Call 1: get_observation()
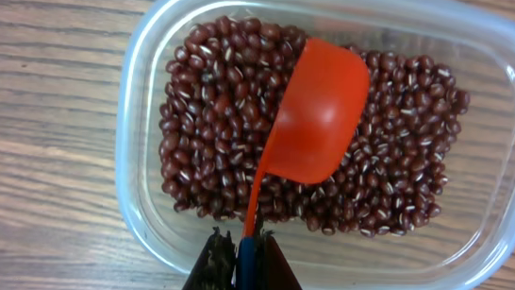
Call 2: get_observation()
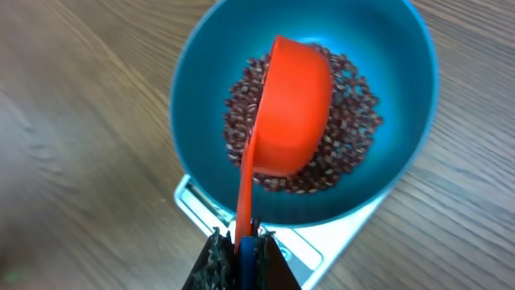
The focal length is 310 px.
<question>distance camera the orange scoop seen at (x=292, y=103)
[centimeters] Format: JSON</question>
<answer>{"answer_cm": 14.2}</answer>
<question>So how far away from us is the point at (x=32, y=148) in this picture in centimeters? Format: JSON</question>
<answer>{"answer_cm": 42.0}</answer>
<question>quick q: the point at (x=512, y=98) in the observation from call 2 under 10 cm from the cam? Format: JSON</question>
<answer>{"answer": false}</answer>
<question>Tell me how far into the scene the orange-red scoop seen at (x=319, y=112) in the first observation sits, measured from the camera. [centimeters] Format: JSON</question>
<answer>{"answer_cm": 12.6}</answer>
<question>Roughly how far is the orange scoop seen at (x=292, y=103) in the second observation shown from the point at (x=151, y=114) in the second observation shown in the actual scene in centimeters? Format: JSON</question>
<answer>{"answer_cm": 25.4}</answer>
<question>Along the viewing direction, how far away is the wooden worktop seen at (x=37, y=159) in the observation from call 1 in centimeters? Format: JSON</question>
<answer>{"answer_cm": 17.9}</answer>
